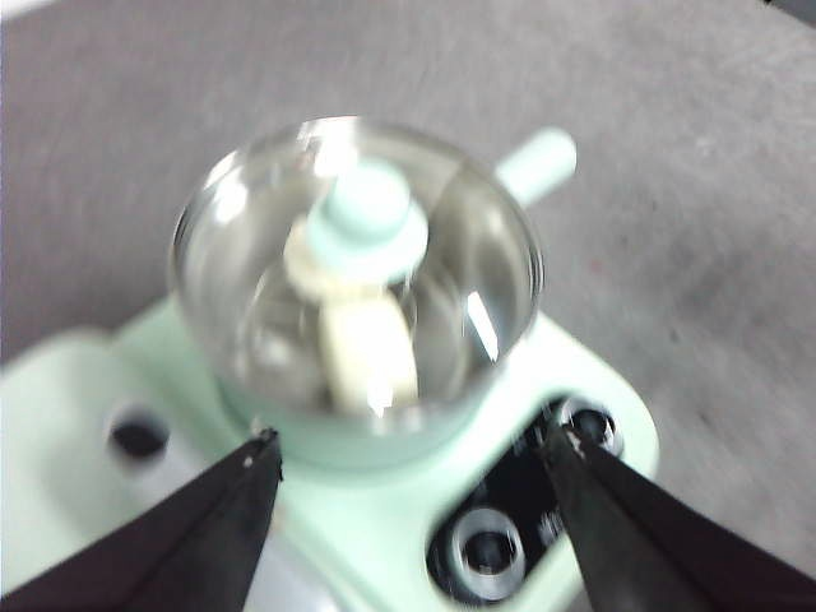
Q: How far are the pincers' tips from the lid @ column 371, row 351?
A: Something like 12.3 cm.
Q: how much do we translate the arm in the plane normal to the approach direction to target the steamer @ column 384, row 446
A: Jog 1.3 cm left and 6.4 cm down.
Q: What distance along the pointing axis separates the jaws from the steamer @ column 384, row 446?
A: Around 8.6 cm to go.
